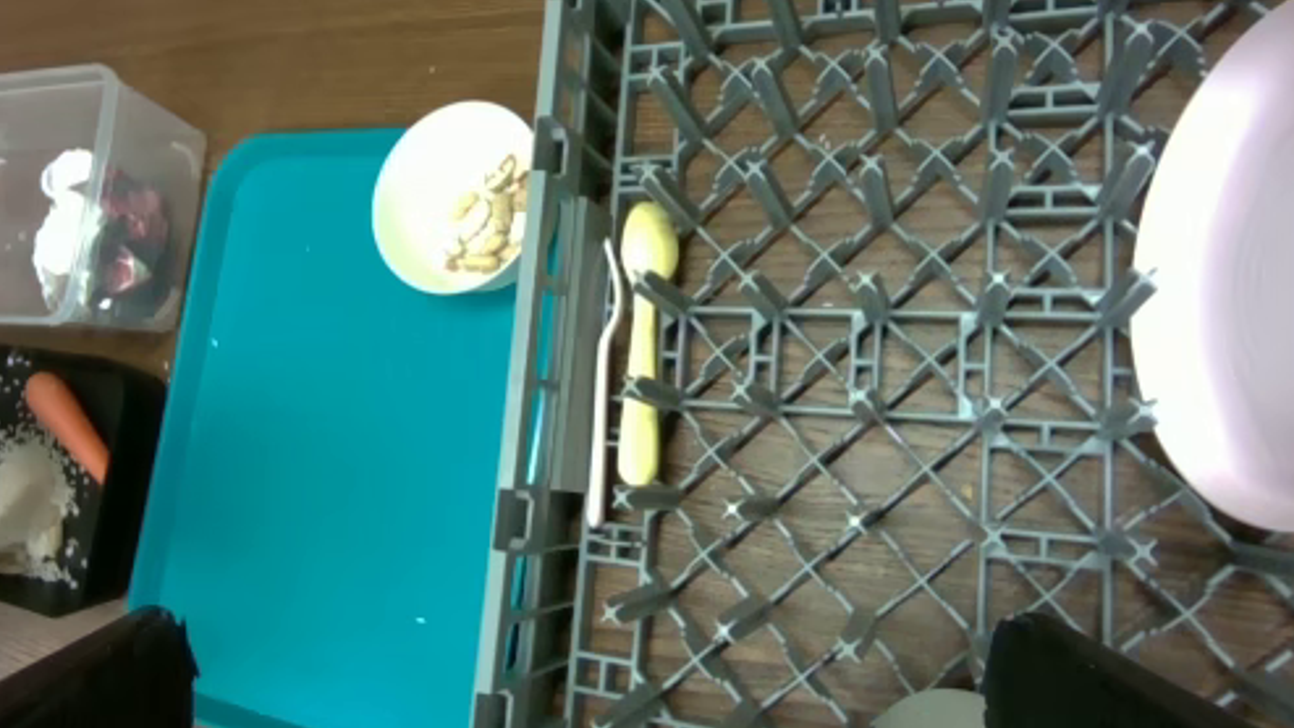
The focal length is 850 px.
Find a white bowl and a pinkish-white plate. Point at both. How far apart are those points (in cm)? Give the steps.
White bowl: at (457, 142), depth: about 53.8 cm
Pinkish-white plate: at (1284, 239), depth: about 30.7 cm
Gap in the image plane: about 34.8 cm
Depth gap = 53.8 - 30.7 = 23.1 cm
Total distance = sqrt(gap in the image plane^2 + depth gap^2) = sqrt(34.8^2 + 23.1^2) = 41.8 cm
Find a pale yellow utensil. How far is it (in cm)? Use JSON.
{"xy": [650, 247], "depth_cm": 46.6}
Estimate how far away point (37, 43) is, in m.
0.782
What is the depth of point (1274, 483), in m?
0.295
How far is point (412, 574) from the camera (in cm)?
52.4
